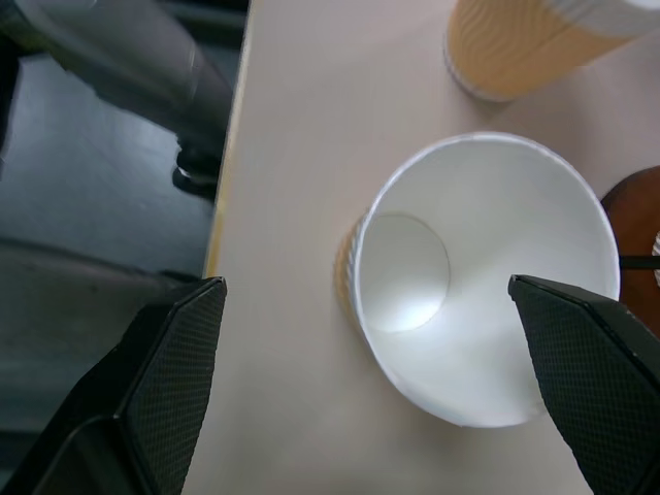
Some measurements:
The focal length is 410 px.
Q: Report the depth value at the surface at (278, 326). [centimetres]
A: 17.3
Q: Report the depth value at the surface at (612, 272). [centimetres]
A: 11.5
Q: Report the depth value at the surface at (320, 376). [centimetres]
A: 17.6
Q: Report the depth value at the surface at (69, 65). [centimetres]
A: 31.1
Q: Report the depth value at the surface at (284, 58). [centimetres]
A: 17.9
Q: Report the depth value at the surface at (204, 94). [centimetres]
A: 41.1
